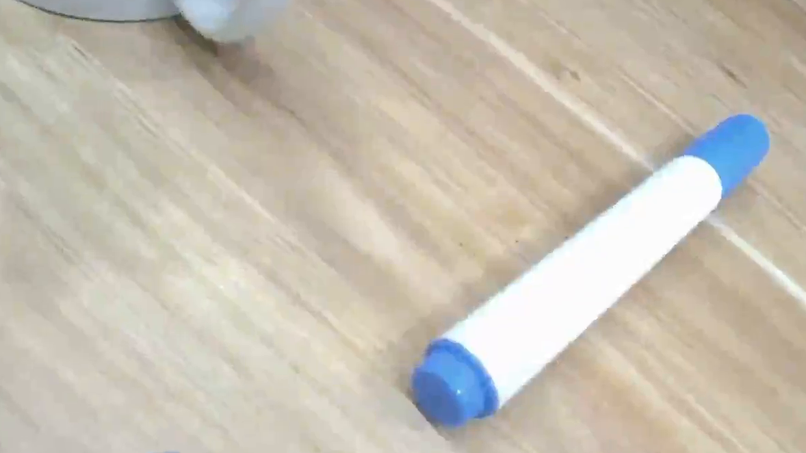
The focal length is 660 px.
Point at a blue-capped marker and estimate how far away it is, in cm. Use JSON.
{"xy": [470, 373], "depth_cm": 12.3}
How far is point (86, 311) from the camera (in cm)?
12.5
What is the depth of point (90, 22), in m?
0.159
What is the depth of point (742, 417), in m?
0.152
